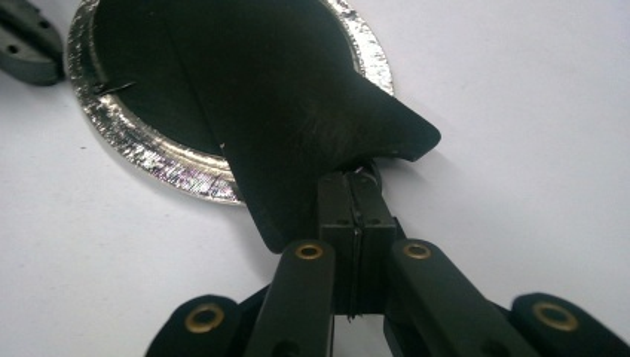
[request] Depth estimate for the black sheet seen at (x=297, y=112), please. A rough figure will do.
[reply] 114 millimeters from the camera.
